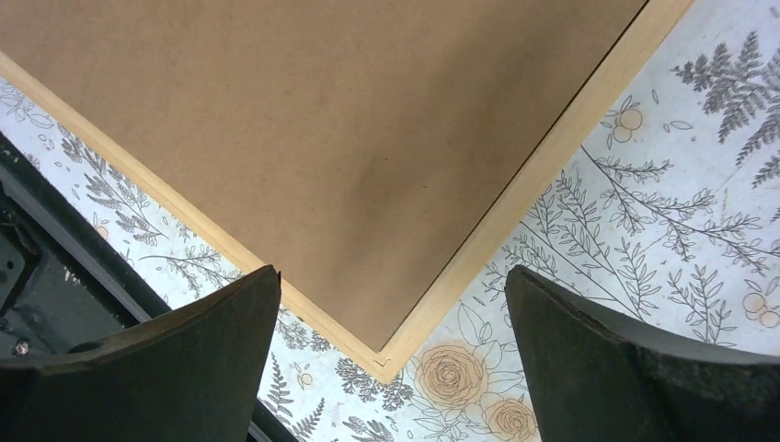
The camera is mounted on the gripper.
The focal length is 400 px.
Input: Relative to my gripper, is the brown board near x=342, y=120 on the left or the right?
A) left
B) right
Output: A) left
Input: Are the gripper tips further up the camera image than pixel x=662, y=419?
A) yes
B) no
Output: A) yes
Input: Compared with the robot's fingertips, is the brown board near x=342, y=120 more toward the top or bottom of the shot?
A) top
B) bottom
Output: A) top
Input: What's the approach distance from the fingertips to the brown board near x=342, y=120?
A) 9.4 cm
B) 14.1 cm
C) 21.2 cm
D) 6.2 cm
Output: A) 9.4 cm
